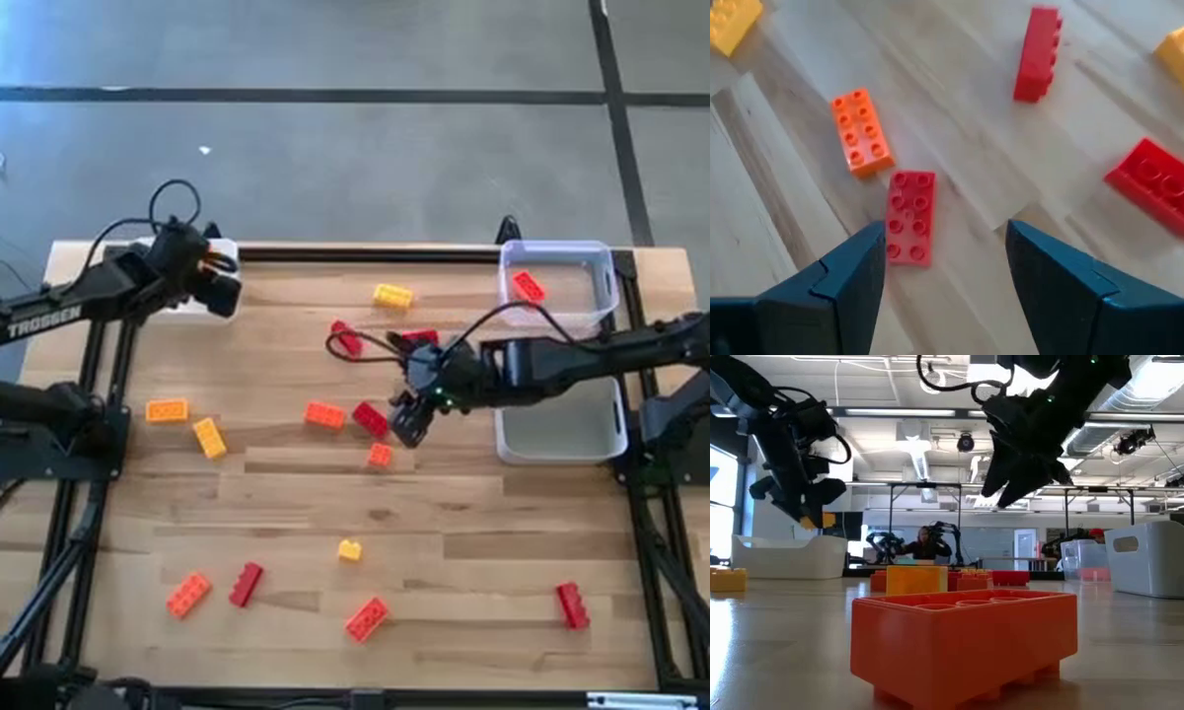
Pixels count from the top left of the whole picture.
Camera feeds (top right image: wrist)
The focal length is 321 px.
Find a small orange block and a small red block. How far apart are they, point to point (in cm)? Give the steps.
Small orange block: at (860, 132), depth ≈ 24.0 cm
Small red block: at (910, 217), depth ≈ 21.6 cm
Offset across the image ≈ 7.2 cm
Depth offset = 24.0 - 21.6 = 2.4 cm
Total distance = √(offset across the image² + depth offset²) = √(7.2² + 2.4²) = 7.6 cm
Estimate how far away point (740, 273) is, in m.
0.238
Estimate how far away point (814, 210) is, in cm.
24.7
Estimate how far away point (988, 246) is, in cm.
22.2
